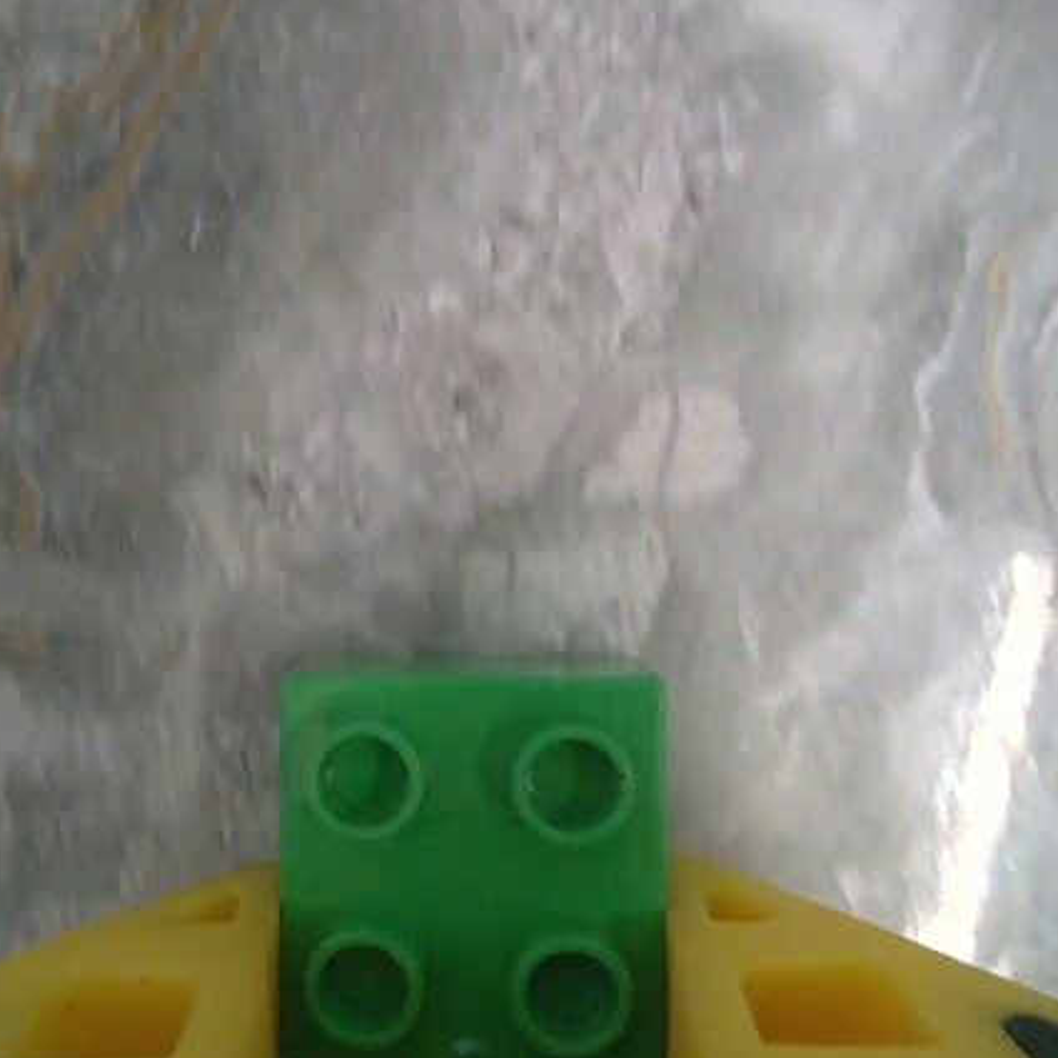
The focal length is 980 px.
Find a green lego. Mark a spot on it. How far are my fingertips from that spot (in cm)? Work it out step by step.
Where the fingertips would meet: at (465, 921), depth ≈ 9.3 cm
Green lego: at (475, 812), depth ≈ 7.9 cm
Forward = object depth - fingertip depth = 7.9 - 9.3 = -1.4 cm
Right of the fingertips ≈ 0.1 cm
Down from the fingertips ≈ -1.4 cm
Straight-line distance = sqrt(forward^2 + right^2 + down^2) = sqrt((-1.4)^2 + 0.1^2 + (-1.4)^2) = 2.0 cm
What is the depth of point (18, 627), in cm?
10.0
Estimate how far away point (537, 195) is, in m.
0.098
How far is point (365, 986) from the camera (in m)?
0.079
